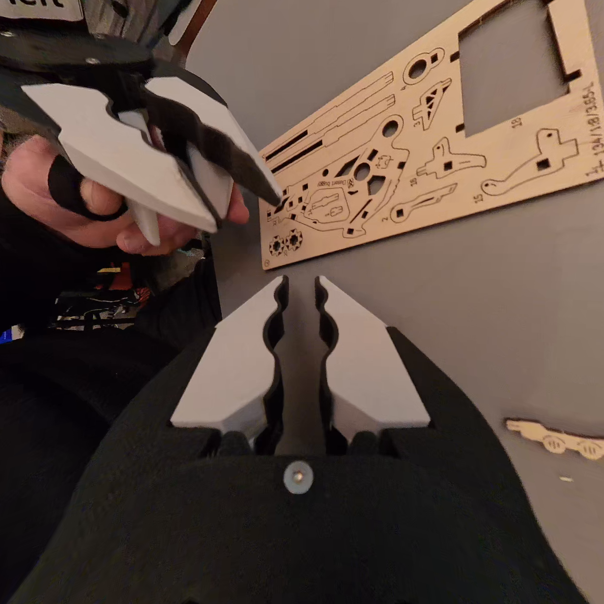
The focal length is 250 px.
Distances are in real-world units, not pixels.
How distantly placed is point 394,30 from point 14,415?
1.118ft

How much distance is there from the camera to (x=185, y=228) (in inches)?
7.26

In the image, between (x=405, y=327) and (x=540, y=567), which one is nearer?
(x=540, y=567)

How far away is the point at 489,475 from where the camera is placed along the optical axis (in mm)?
54

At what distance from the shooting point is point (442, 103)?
0.116m

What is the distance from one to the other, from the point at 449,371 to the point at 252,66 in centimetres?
25.9

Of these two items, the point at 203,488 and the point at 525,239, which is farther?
the point at 525,239

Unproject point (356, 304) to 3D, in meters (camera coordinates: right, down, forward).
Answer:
(0.023, 0.001, 0.107)

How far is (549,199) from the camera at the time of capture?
95mm

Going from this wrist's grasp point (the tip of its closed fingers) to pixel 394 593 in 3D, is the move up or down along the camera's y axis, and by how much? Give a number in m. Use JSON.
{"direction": "down", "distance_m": 0.057}

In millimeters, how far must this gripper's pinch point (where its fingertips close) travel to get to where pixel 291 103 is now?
124

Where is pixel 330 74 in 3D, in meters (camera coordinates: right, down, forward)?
(0.017, -0.140, 0.156)

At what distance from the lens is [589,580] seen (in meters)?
0.086

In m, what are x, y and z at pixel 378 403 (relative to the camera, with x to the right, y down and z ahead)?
(0.021, 0.027, 0.068)

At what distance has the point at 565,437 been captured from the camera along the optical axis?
0.290ft

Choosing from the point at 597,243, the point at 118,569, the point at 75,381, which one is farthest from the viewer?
the point at 75,381

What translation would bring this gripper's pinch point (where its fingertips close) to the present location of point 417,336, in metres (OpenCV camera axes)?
(0.055, 0.031, -0.030)

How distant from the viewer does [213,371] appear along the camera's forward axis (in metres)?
0.076

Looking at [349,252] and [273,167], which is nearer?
[349,252]

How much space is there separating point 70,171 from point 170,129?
5.1cm

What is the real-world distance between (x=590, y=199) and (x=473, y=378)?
0.076 metres

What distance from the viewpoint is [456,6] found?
11.5 centimetres

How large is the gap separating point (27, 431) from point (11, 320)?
19.0cm

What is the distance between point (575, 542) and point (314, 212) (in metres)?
0.179

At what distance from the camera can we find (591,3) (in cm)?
8.9

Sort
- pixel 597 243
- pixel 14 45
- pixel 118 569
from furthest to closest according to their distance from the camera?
pixel 14 45 → pixel 597 243 → pixel 118 569

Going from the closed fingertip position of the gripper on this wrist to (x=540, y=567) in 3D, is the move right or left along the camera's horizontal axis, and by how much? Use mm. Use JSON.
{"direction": "right", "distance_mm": 39}
